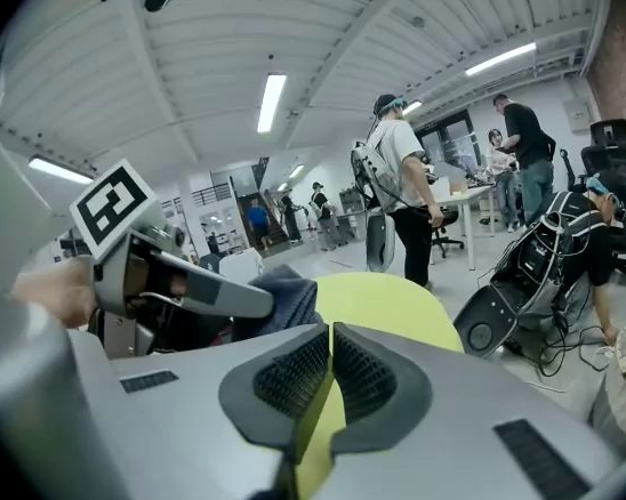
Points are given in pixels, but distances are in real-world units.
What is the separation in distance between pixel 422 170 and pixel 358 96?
10.100 ft

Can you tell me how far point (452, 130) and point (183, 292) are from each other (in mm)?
5846

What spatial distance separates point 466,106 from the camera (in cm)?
245.9

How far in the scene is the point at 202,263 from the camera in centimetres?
340.3

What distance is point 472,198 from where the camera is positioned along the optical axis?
3.999 feet

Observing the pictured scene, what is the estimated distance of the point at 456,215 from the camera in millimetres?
1855

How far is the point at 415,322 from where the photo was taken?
0.960 ft

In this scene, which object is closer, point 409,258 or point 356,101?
point 409,258

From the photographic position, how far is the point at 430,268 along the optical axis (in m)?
1.802

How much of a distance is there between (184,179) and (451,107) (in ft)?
21.638

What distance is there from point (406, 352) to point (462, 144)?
18.455ft

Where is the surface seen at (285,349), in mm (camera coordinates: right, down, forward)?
(-14, 48, 78)

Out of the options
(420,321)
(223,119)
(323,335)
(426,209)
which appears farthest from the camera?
(223,119)

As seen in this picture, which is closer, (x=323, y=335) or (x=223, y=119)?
(x=323, y=335)

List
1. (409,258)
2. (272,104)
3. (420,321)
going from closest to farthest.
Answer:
(420,321) < (409,258) < (272,104)

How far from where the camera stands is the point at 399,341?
0.078 metres

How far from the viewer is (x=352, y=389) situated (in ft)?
0.282

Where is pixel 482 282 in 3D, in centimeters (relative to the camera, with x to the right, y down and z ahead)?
(155.3, 33.3, 116.4)

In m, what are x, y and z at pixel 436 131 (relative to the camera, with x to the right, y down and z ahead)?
(3.435, -3.317, 3.501)

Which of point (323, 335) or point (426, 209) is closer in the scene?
point (323, 335)

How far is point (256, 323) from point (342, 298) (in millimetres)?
357

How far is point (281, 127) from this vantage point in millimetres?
3195

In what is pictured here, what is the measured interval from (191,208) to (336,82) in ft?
12.689
